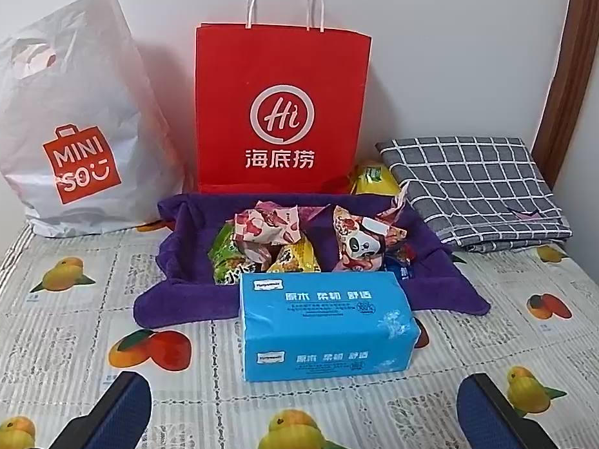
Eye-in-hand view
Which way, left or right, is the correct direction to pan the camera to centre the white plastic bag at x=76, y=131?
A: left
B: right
A
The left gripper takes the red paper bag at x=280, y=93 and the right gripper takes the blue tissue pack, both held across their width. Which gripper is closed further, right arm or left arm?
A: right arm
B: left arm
A
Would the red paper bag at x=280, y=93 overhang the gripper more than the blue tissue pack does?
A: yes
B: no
A
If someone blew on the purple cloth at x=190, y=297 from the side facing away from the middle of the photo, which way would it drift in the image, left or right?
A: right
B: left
A
